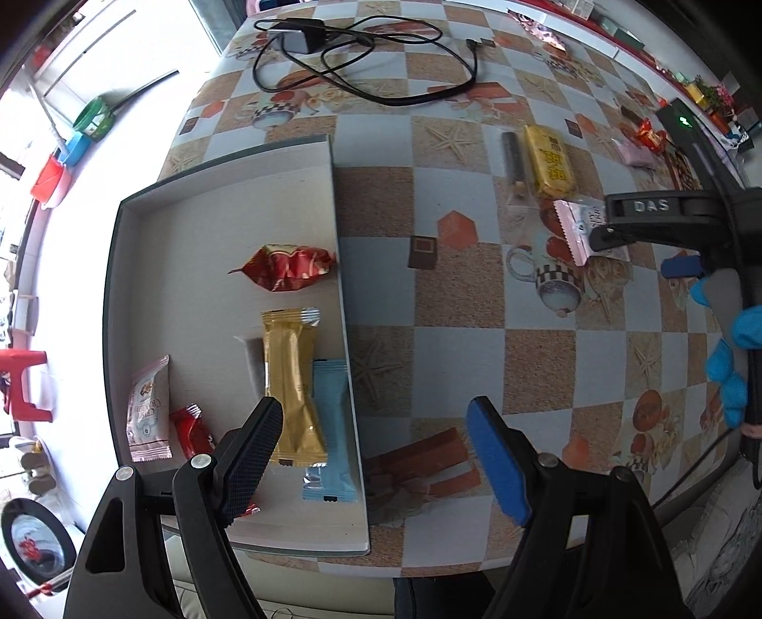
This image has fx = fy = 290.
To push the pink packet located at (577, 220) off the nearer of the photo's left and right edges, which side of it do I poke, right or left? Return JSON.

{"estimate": "left"}

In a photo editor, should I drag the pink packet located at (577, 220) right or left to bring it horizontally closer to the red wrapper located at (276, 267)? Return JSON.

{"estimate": "left"}

